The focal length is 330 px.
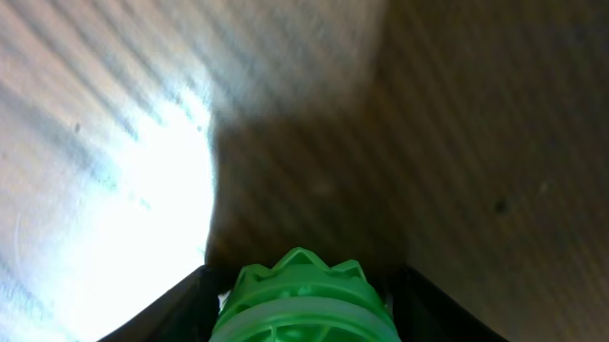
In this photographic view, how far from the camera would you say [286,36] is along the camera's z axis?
0.235 feet

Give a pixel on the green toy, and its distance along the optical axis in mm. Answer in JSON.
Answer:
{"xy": [303, 307], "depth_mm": 72}

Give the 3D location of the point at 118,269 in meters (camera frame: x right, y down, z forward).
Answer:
(-0.054, 0.029, 0.094)

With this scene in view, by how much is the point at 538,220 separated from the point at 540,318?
0.036 m

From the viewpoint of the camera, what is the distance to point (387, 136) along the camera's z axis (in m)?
0.080

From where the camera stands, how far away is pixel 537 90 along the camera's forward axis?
7.6 cm

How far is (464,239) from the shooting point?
0.299 feet

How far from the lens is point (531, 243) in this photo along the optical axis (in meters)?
0.092

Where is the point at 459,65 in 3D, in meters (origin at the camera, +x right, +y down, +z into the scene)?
(0.035, -0.024, 0.074)

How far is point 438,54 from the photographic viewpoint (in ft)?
0.239

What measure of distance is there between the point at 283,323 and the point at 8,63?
0.282 feet

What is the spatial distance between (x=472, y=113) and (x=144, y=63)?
7.8 cm

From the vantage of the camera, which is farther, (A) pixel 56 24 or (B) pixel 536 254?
(B) pixel 536 254

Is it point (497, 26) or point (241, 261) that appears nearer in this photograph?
point (497, 26)

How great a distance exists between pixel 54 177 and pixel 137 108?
3.1cm

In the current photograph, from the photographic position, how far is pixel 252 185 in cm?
8.4

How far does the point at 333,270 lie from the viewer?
8.5 cm
